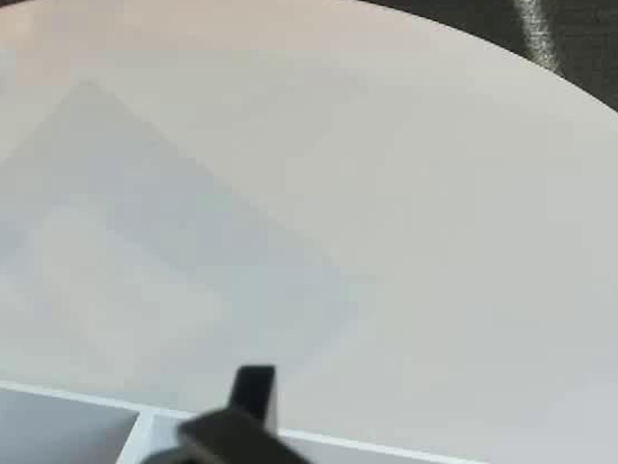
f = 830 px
- viewer distance to point (598, 322) (meters): 0.571
- range to point (93, 212) (meters): 0.561
- distance camera to point (199, 53) (meters): 0.531
- point (314, 17) z distance from camera (meters): 0.523
- measured depth of point (5, 235) (meters): 0.567
